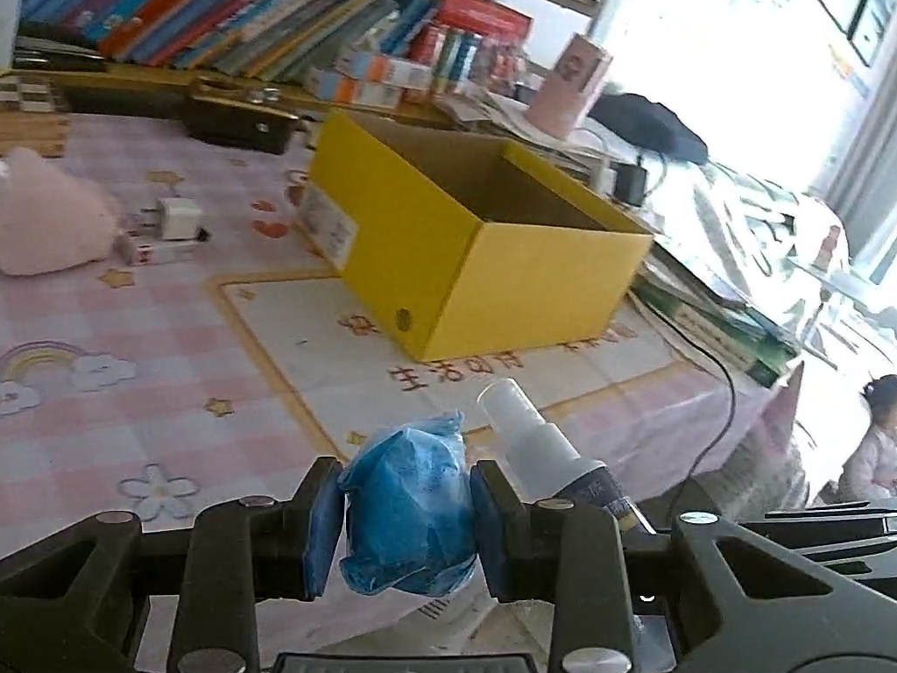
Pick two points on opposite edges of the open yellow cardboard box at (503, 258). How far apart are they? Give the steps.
True size ≈ 29.3 cm
Edges: (312, 222), (629, 282)
Apparent size = sqrt((629 - 312)^2 + (282 - 222)^2) = 323 px
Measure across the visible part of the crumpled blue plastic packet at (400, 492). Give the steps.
True size ≈ 3.6 cm
Edges: (394, 428), (410, 593)
Apparent size = sqrt((410 - 394)^2 + (593 - 428)^2) = 166 px
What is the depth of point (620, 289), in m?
0.59
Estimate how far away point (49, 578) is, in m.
0.08
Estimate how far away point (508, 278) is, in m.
0.47
